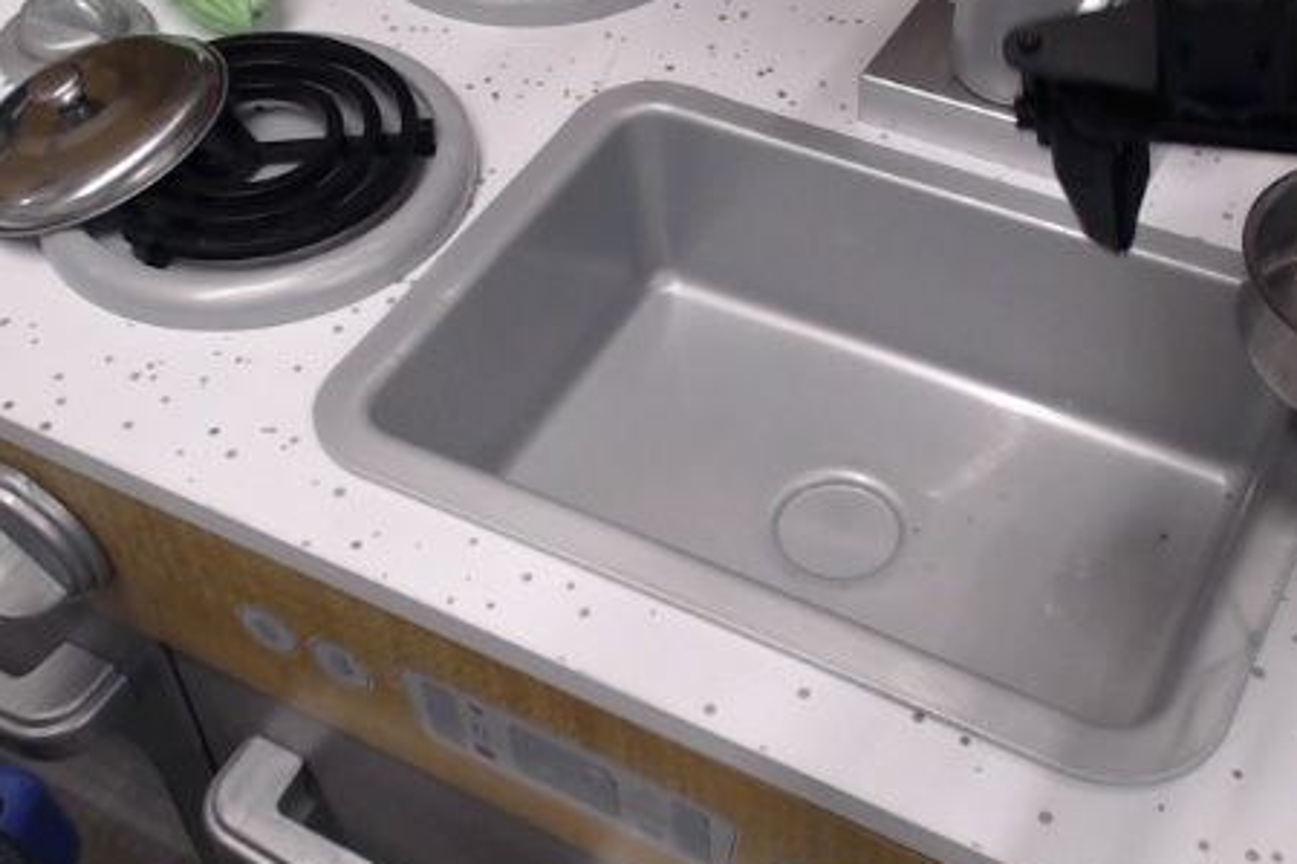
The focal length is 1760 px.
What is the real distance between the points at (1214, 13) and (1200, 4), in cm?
1.5
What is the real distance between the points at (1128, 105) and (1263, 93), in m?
0.040
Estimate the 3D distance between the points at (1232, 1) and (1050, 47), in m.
0.064
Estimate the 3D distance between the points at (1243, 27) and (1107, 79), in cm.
3.9
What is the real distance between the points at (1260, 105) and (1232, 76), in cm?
1.0
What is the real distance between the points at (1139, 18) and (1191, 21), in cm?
3.6
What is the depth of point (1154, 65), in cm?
39.8
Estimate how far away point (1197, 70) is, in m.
0.384
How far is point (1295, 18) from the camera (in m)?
0.362
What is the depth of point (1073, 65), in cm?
40.4
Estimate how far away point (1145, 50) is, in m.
0.401
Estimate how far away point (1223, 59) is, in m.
0.378
